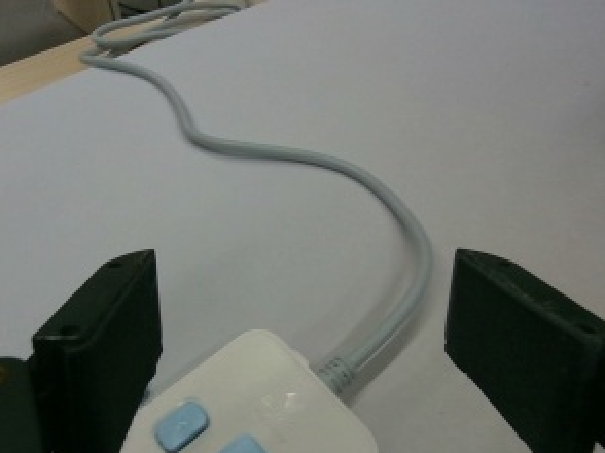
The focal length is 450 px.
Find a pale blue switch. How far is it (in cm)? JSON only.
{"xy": [180, 425], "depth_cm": 15.8}
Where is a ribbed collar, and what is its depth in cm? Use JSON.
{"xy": [338, 369], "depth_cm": 18.3}
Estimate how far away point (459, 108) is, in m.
0.337
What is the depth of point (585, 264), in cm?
24.2
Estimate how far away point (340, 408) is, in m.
0.165
